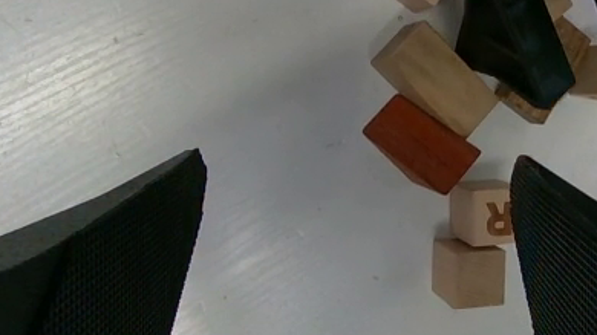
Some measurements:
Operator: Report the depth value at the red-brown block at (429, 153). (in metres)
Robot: 0.304 m
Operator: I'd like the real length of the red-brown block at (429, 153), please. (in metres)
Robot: 0.057 m
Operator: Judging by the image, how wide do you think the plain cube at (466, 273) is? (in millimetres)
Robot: 39 mm
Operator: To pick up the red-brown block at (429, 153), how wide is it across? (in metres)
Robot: 0.031 m
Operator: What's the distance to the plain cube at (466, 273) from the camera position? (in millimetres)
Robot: 311 mm
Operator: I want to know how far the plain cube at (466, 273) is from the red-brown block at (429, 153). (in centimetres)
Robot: 6.6 cm
